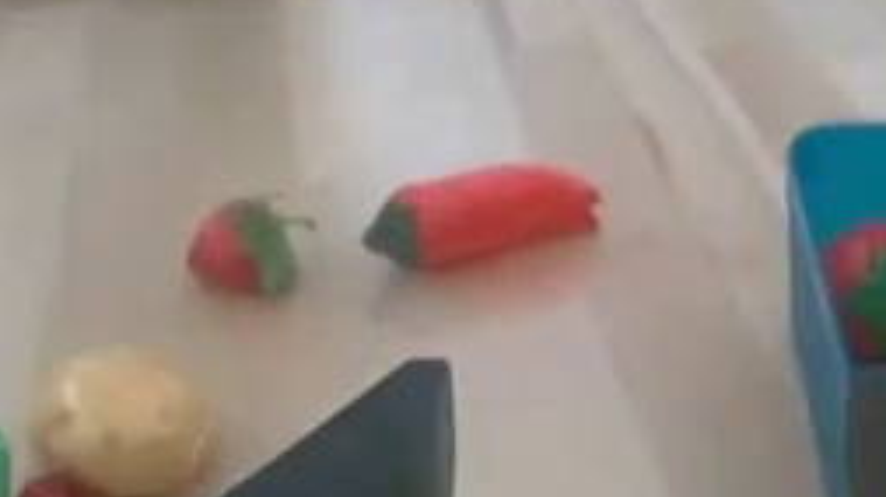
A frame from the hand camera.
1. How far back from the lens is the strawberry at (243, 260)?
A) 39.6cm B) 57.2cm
A
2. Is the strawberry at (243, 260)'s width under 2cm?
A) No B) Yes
A
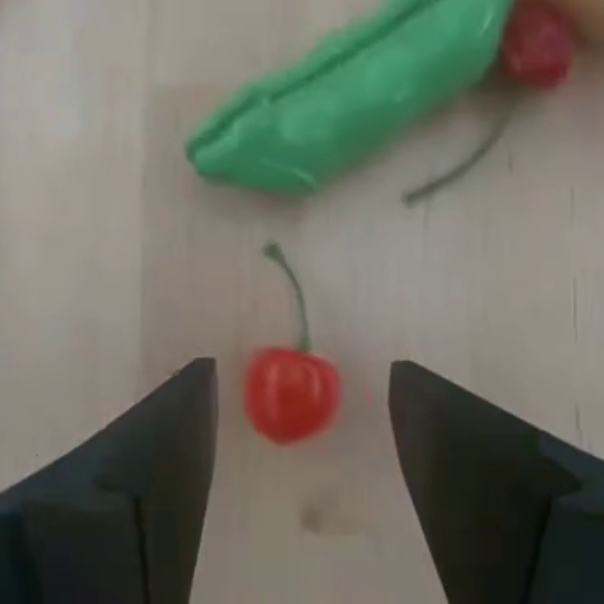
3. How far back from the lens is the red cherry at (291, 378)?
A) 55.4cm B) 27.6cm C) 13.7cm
C
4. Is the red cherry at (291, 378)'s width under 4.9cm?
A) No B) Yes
B
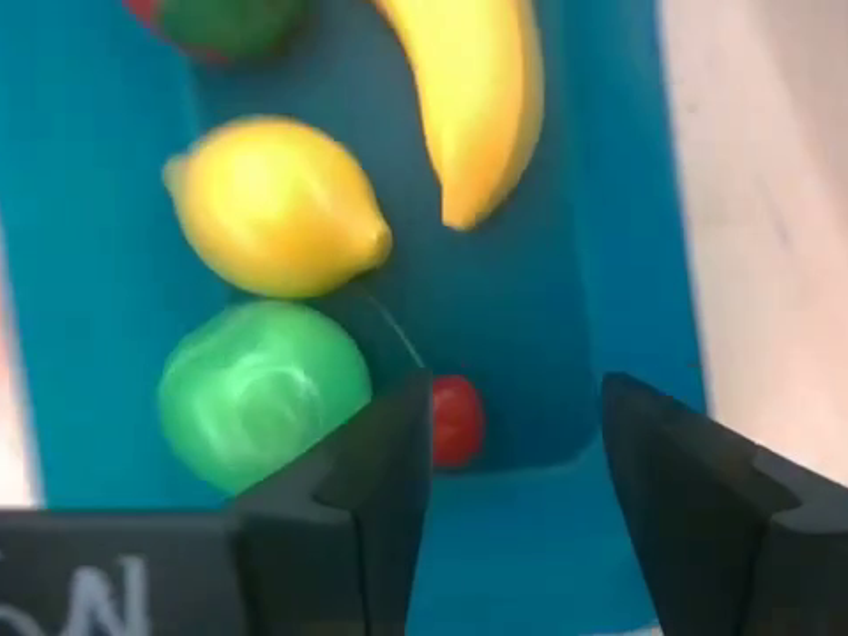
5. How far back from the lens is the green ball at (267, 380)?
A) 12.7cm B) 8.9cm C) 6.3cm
A
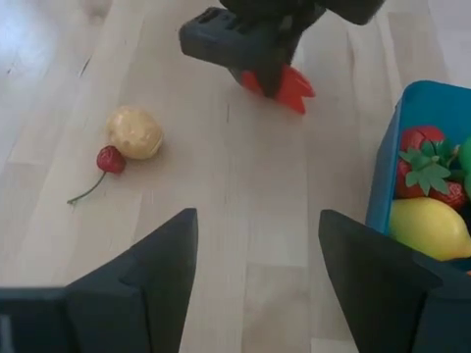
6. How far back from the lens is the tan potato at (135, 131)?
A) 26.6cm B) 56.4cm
A
